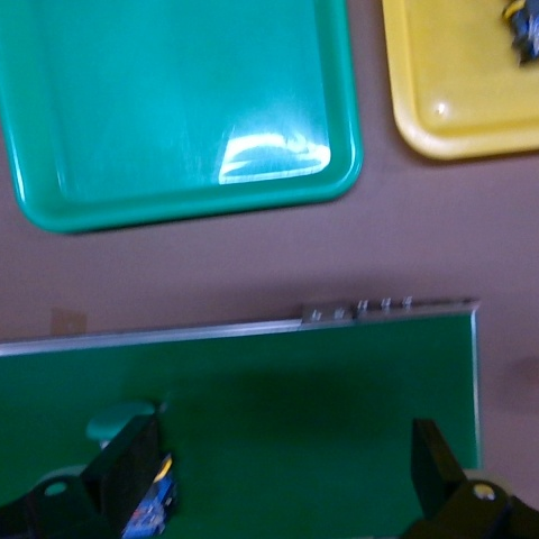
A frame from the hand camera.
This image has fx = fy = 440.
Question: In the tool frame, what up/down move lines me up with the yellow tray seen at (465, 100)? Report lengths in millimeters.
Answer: Shift 168 mm up.

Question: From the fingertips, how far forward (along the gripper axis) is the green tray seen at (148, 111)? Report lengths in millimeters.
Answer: Still 183 mm.

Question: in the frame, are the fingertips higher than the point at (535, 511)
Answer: Yes.

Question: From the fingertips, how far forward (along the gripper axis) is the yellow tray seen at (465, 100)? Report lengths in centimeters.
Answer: About 17.9 cm along the axis.

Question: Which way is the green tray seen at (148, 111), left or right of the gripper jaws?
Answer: Pretty sure it's left.

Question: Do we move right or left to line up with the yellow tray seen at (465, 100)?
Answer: Right!

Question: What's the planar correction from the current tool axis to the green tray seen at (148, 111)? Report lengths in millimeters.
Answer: You'd move 115 mm left and 160 mm up.

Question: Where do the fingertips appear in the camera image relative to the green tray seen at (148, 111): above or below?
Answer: In the camera image, the fingertips are below the green tray seen at (148, 111).

